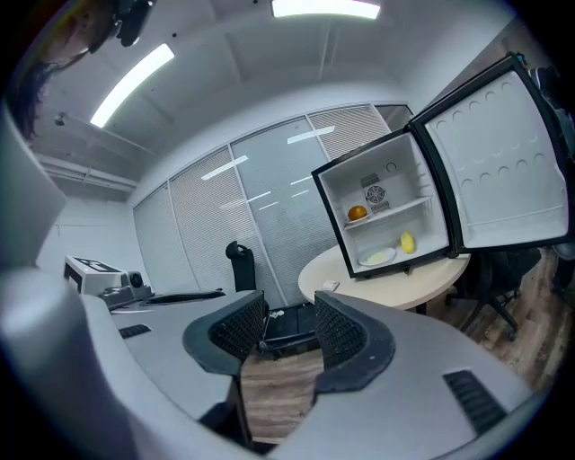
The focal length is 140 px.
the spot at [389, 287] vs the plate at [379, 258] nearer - The spot at [389, 287].
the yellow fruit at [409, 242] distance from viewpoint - 40.4 cm.
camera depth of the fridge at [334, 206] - 51.2 cm.
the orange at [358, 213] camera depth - 50.2 cm.
